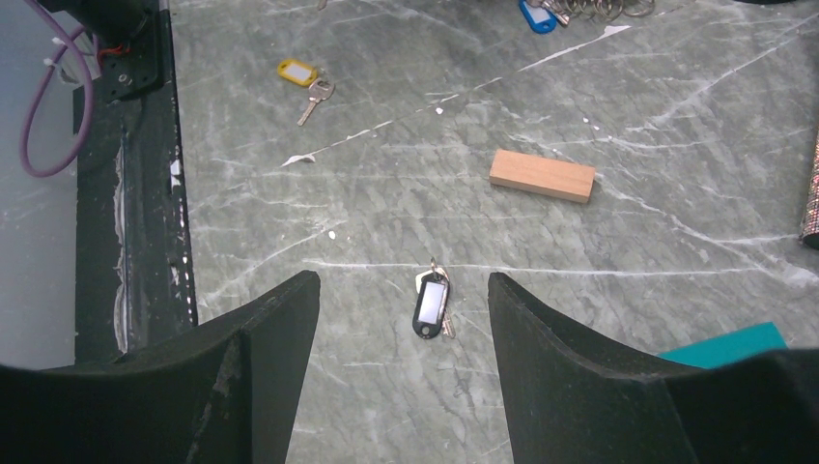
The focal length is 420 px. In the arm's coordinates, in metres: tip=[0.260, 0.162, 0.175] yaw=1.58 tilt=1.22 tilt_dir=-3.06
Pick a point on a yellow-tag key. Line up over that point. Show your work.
Yellow-tag key: pixel (299, 72)
Where the gripper would land: (460, 333)
Error right in the picture ≈ -0.150 m
Error up in the picture ≈ 0.254 m
Picture right, in the arm's axes = (cos(yaw), sin(yaw)) = (cos(1.58), sin(1.58)) = (-0.009, 1.000)
Picture up, in the arm's axes = (-sin(yaw), cos(yaw)) = (-1.000, -0.009)
Move = error right × picture right + error up × picture up = -0.150 × (-0.009, 1.000) + 0.254 × (-1.000, -0.009) = (-0.253, -0.152) m
Target = tip + move = (0.260, 0.162) + (-0.253, -0.152) = (0.007, 0.010) m
Distance to move = √((-0.253)² + (-0.152)²) = 0.295 m
Lined up before moving (within 0.02 m)? 0.295 ≥ 0.02, so no
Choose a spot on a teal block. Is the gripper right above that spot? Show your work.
Teal block: pixel (757, 338)
Where the gripper would land: (460, 333)
Error right in the picture ≈ 0.184 m
Error up in the picture ≈ -0.010 m
Picture right, in the arm's axes = (cos(yaw), sin(yaw)) = (cos(1.58), sin(1.58)) = (-0.009, 1.000)
Picture up, in the arm's axes = (-sin(yaw), cos(yaw)) = (-1.000, -0.009)
Move = error right × picture right + error up × picture up = 0.184 × (-0.009, 1.000) + (-0.010) × (-1.000, -0.009) = (0.008, 0.184) m
Target = tip + move = (0.260, 0.162) + (0.008, 0.184) = (0.268, 0.346) m
Distance to move = √(0.008² + 0.184²) = 0.184 m
Lined up (within 0.02 m)? 0.184 ≥ 0.02, so no
